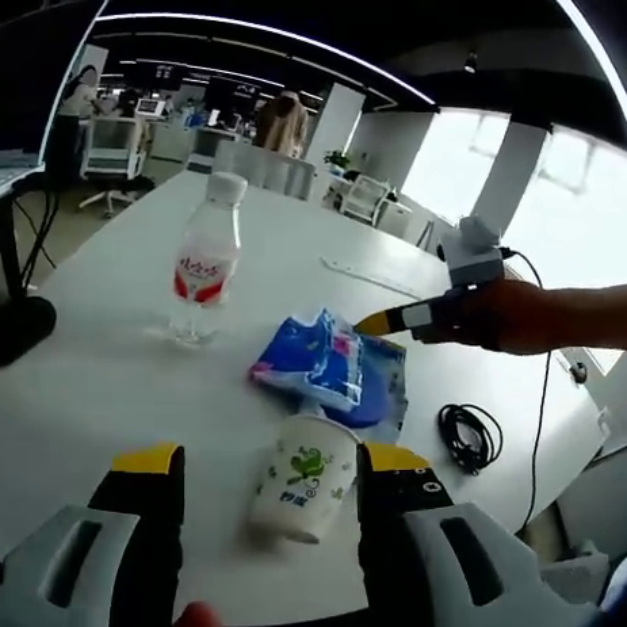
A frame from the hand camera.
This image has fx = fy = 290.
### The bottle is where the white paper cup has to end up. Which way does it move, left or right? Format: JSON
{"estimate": "left"}

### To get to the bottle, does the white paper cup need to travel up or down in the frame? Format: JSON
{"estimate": "up"}

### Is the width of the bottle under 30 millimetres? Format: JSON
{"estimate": false}

